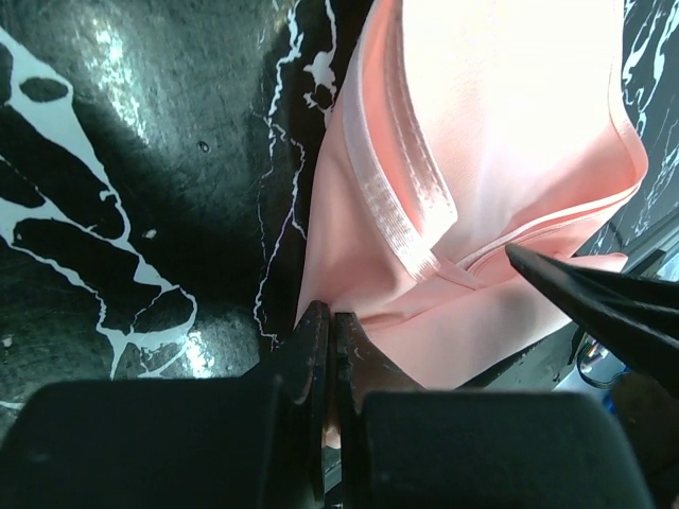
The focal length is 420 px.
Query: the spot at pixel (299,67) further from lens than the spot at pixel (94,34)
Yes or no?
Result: Yes.
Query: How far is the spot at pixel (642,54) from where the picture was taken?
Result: 24.0 centimeters, roughly.
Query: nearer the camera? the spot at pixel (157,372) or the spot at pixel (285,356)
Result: The spot at pixel (285,356) is closest.
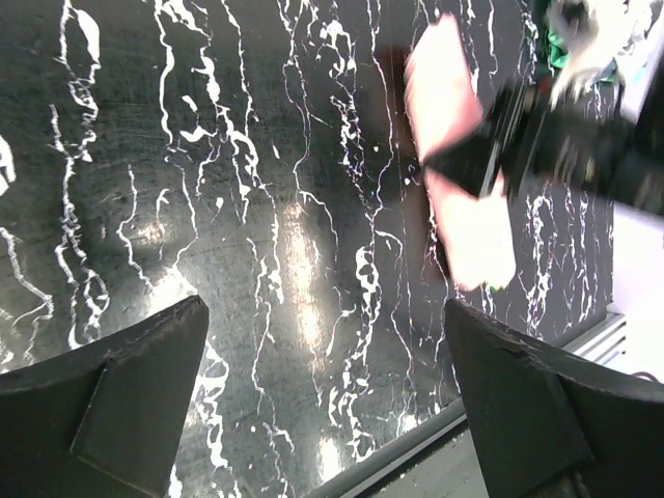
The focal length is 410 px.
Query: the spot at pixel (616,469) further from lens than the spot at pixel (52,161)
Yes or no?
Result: No.
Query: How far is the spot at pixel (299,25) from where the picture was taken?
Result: 31.0 centimeters, roughly.
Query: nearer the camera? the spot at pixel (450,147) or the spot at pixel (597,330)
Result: The spot at pixel (450,147) is closest.
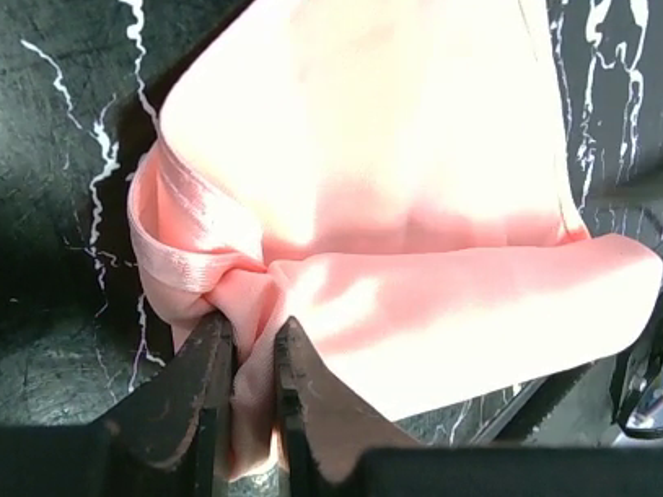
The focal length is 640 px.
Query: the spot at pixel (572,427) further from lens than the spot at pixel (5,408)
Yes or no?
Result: Yes.
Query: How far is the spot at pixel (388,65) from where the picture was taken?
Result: 18.3 centimeters, roughly.
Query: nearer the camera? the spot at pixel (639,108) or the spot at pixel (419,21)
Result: The spot at pixel (419,21) is closest.
